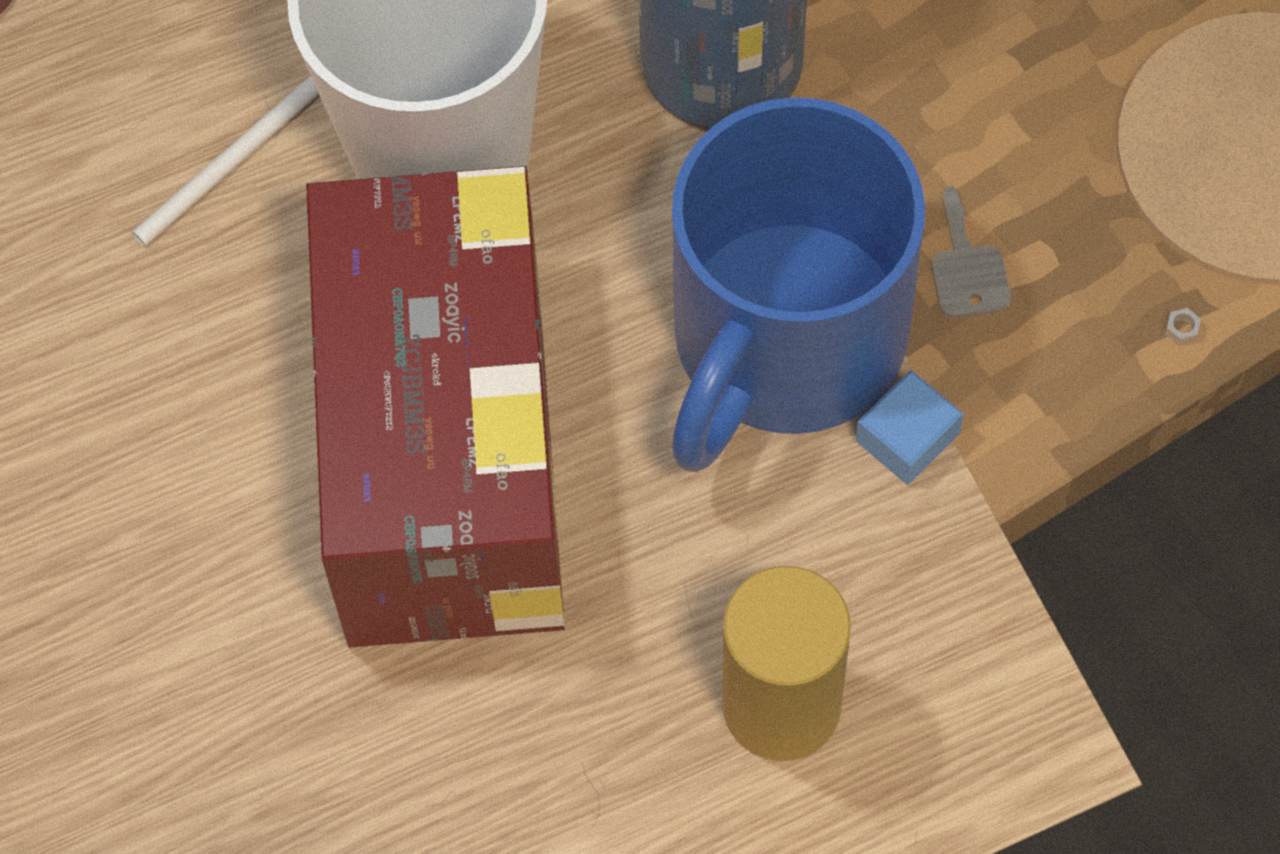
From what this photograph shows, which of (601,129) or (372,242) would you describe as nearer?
(372,242)

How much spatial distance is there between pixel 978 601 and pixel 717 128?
0.536ft

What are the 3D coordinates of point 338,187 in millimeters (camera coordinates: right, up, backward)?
(-89, 71, -936)

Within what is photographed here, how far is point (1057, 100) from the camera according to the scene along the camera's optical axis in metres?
1.029

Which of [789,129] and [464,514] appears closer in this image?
[464,514]

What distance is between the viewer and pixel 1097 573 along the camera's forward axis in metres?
1.680

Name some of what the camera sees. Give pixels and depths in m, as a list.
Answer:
- nut [1185,317]: 0.994 m
- mug [793,247]: 1.003 m

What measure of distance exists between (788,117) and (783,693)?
0.177 m

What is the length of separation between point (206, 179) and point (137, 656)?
16.0 centimetres

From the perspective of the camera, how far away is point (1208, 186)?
3.317 feet

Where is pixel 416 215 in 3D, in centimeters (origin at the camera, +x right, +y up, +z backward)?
(-6.6, 6.2, -93.1)

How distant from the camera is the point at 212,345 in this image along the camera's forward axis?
0.998m

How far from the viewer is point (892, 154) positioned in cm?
93.3

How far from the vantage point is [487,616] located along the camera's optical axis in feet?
3.083

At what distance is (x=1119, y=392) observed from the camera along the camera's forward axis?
987 mm

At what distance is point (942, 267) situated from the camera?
100.2 cm

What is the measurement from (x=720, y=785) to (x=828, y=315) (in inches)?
5.66
